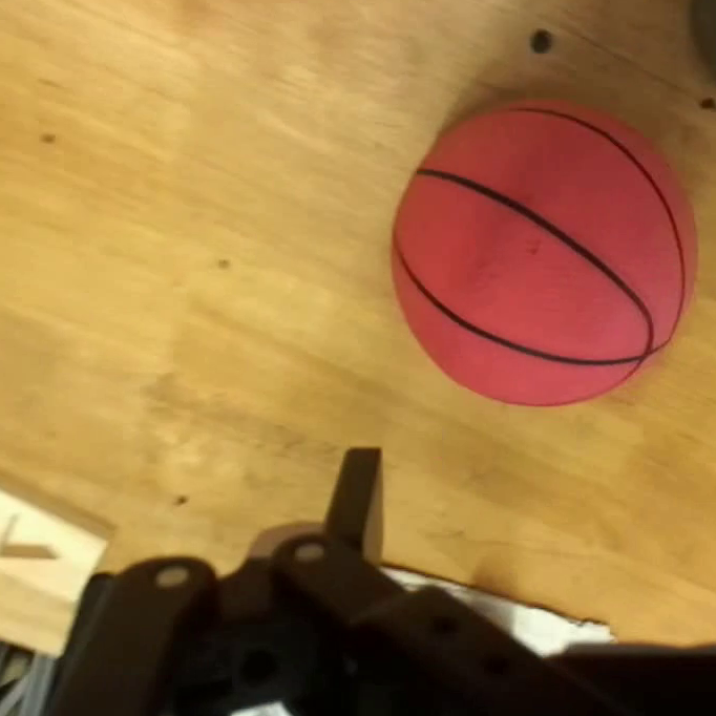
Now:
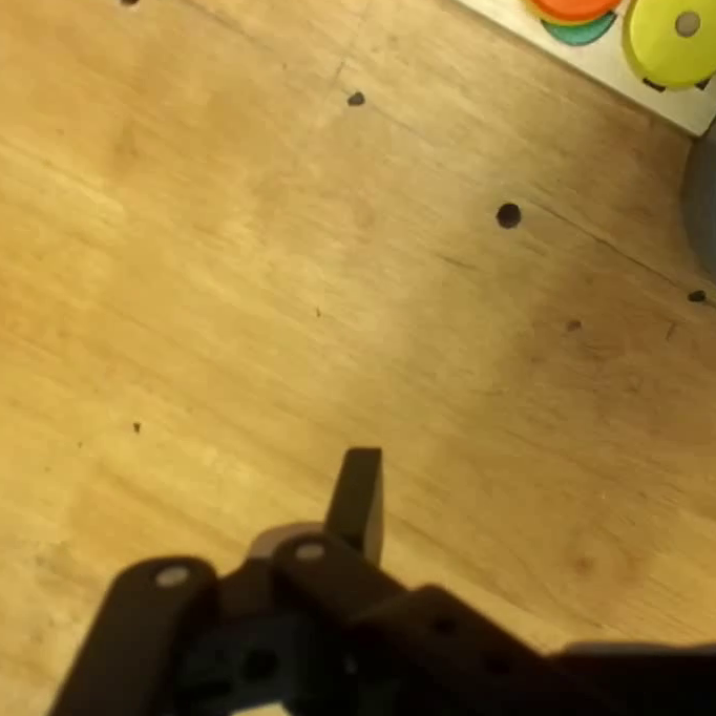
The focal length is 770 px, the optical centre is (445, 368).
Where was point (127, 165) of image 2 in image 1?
[196, 20]
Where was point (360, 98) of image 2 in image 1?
out of view
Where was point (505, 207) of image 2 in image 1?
[538, 34]
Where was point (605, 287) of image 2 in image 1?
[627, 101]
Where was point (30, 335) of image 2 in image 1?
[121, 188]
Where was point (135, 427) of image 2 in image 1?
[223, 264]
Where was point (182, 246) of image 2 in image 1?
[251, 93]
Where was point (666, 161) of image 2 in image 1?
out of view
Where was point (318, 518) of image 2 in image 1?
[387, 331]
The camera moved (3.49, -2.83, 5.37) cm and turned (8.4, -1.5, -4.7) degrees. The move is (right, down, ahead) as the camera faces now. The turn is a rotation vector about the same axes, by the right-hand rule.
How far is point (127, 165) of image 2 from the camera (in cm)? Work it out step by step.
In image 1: (196, 20)
Lens distortion: small
Without the rotation = (196, 20) rotated by (-8.4, 1.5, 4.7) degrees = (254, 133)
Shift in x = 254 - 127 = 127 px
Pixels from centre = 254 - 445 = -191 px
Depth = (focal length × move right - pixels from centre × move ahead) / shift = (770 × 3.49 - (-191) × 5.37) / 127 = (2687.3 - (-1025.67)) / 127 = 3712.97 / 127 = 29.2 cm
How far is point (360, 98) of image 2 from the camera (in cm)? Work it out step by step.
In image 1: out of view, so can't triangulate
Depth by eye ≈ 27.6 cm
